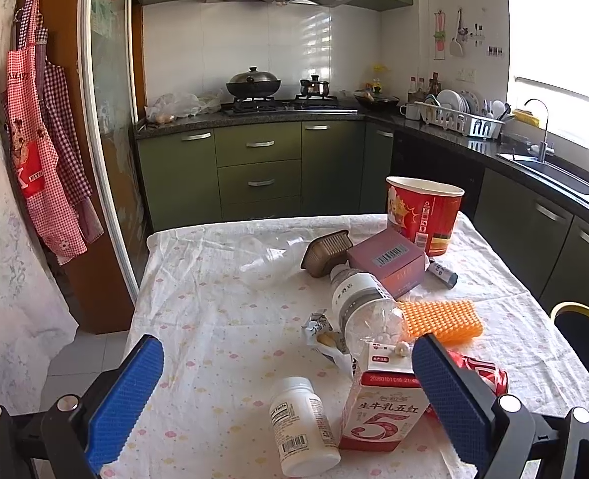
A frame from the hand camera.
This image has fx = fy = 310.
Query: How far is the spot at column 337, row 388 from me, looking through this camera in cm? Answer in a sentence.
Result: The spot at column 337, row 388 lies at roughly 27 cm from the camera.
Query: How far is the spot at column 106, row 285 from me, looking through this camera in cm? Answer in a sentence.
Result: The spot at column 106, row 285 lies at roughly 102 cm from the camera.
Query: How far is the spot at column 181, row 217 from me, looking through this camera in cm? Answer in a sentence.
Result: The spot at column 181, row 217 lies at roughly 156 cm from the camera.
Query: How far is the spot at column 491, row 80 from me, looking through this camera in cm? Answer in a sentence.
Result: The spot at column 491, row 80 lies at roughly 123 cm from the camera.
